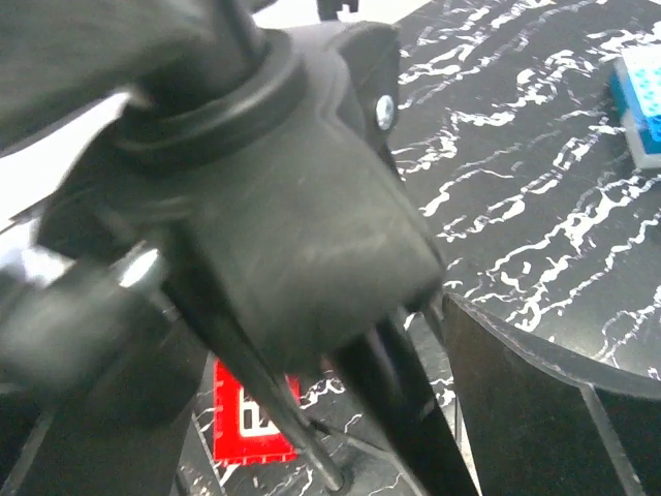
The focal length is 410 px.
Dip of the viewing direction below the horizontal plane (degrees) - 57 deg
